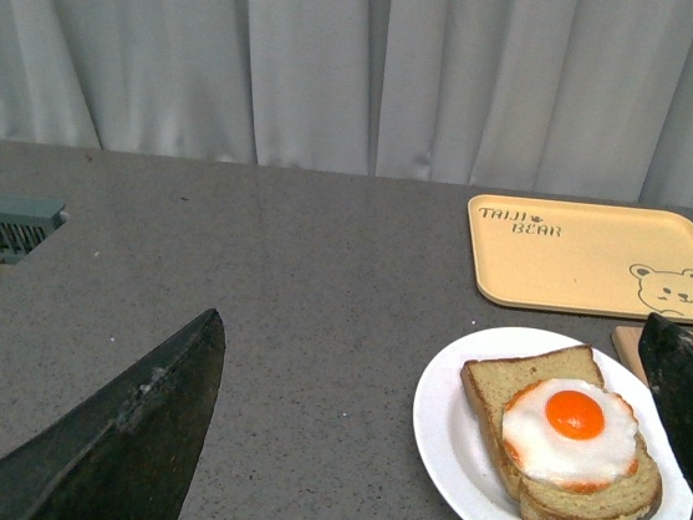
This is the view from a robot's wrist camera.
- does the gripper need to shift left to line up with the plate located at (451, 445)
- No
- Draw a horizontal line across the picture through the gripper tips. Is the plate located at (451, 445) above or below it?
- The plate located at (451, 445) appears below the gripper tips in the picture.
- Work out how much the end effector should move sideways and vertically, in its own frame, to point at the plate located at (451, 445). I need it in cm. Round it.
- Move 4 cm to the right and 25 cm down.
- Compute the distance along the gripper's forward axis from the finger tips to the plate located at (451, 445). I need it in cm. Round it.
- 16 cm in the pointing direction.
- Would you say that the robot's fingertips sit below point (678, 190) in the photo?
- Yes.
